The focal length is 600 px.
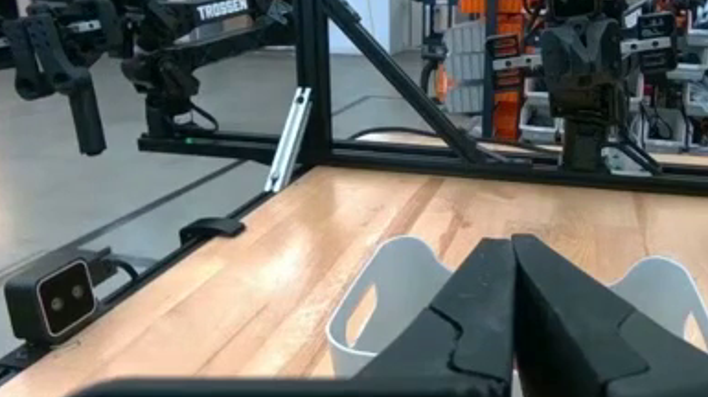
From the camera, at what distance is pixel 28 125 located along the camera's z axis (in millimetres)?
4359

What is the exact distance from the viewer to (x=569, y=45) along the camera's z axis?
60.7cm

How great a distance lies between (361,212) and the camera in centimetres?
65.7

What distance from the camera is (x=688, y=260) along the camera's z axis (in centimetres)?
51.6

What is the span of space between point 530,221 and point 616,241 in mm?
93

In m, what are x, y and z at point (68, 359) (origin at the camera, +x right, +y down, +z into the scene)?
(-0.186, 0.106, 0.437)

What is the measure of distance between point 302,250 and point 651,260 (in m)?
0.324

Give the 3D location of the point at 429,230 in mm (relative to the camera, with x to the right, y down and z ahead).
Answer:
(79, 33, 608)

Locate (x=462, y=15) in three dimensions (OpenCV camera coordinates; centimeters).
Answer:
(53.4, -90.1, 283.2)

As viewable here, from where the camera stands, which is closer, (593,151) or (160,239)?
(593,151)

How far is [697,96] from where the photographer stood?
1.964 meters

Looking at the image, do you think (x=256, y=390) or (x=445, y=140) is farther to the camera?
(x=445, y=140)

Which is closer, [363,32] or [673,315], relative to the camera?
[673,315]

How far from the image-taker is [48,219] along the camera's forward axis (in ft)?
9.385

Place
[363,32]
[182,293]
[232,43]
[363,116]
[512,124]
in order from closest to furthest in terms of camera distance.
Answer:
[182,293], [363,32], [232,43], [512,124], [363,116]

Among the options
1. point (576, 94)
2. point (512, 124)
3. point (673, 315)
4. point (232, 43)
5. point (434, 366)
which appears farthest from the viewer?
point (512, 124)

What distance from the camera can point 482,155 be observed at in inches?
29.70

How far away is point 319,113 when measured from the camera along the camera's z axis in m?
0.800

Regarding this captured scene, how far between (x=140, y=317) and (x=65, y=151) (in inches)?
145.41

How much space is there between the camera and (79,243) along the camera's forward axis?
262.7 cm

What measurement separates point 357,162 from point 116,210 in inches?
93.66

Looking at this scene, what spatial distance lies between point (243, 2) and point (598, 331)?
0.837 m

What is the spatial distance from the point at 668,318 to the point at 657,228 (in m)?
0.286
